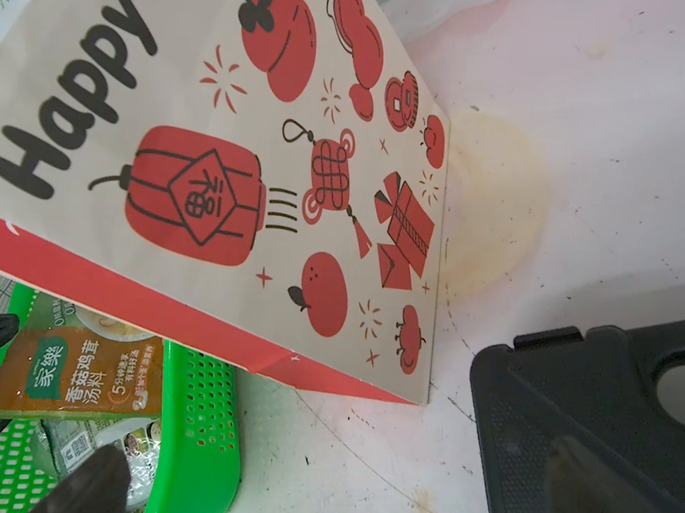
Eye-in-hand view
> If you faced the camera, which of your ears, right or left, would be nearer to the bag at <183, 98>?
Right
> In photo terms, if a rope tied to the bag at <183, 98> is pulled rightwards, does the bag at <183, 98> move toward the centre or away from the centre?
Toward the centre
